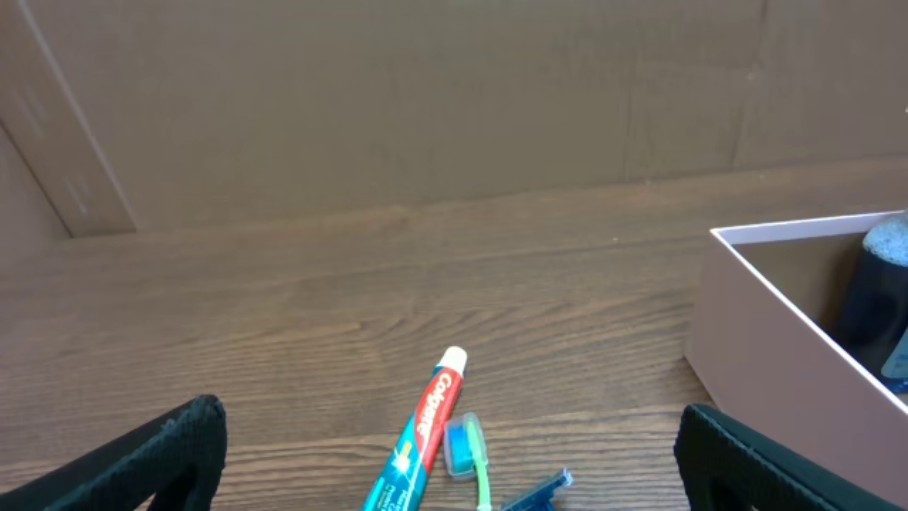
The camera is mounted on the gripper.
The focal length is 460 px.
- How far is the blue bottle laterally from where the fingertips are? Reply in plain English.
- The arm's lateral step to align the jaws with the blue bottle is 247 millimeters to the right.
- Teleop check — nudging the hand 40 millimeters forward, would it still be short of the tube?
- Yes
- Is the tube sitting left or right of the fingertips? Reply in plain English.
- Relative to the gripper, the tube is on the left.
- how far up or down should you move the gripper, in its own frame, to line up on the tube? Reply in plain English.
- According to the wrist camera, the tube sits relative to the claw's center line at 149 millimeters down.
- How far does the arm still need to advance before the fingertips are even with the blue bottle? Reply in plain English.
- The along-axis distance from the fingertips to the blue bottle works out to 155 millimeters.
